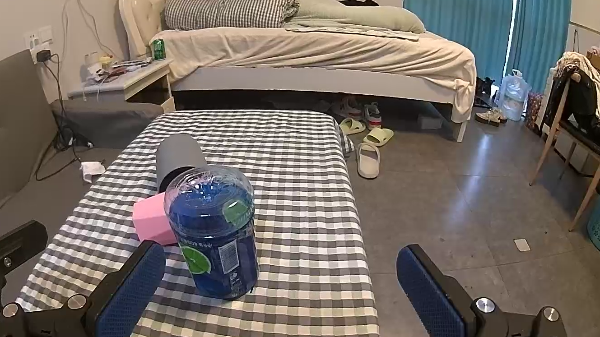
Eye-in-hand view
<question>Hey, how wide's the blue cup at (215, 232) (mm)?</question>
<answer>62 millimeters</answer>
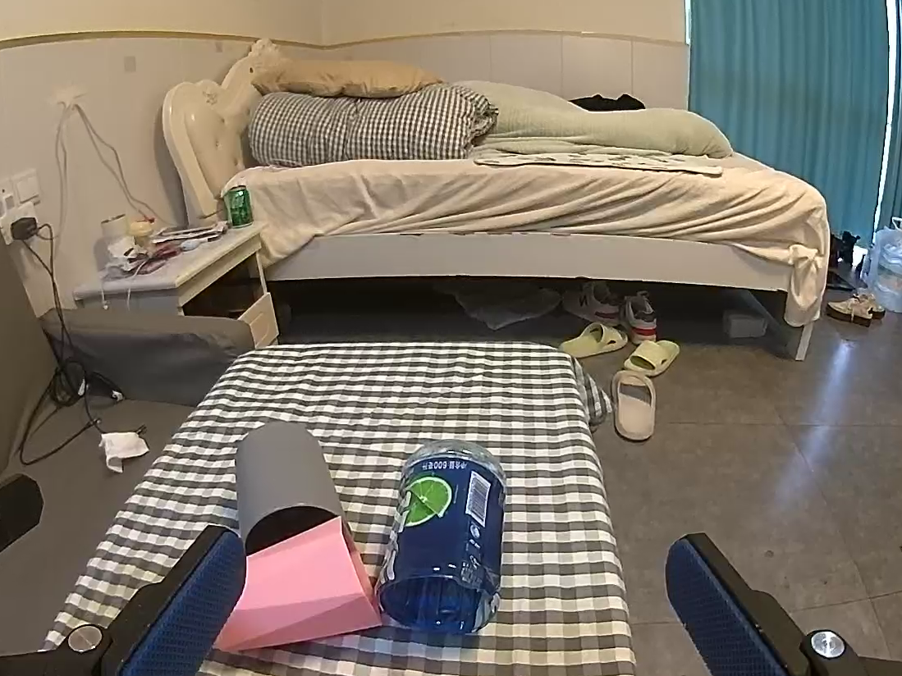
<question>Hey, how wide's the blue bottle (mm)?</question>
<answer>62 millimeters</answer>
